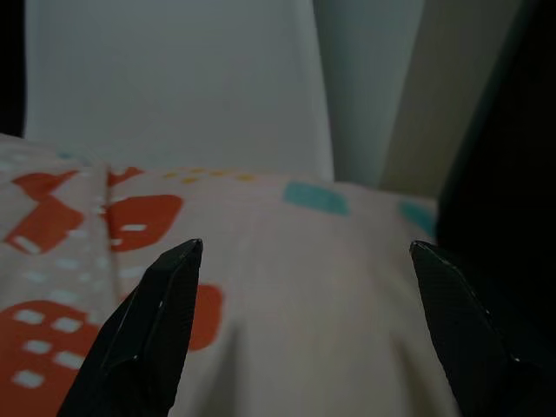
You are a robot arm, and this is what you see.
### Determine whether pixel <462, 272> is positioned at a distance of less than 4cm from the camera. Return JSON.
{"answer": false}

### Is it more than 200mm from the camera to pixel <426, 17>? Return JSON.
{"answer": true}

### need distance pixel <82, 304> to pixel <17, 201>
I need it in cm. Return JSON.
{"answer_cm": 15.0}

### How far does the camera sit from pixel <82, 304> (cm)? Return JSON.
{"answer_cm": 18.7}

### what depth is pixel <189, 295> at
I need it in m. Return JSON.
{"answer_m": 0.096}

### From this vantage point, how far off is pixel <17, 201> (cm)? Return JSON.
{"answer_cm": 27.9}

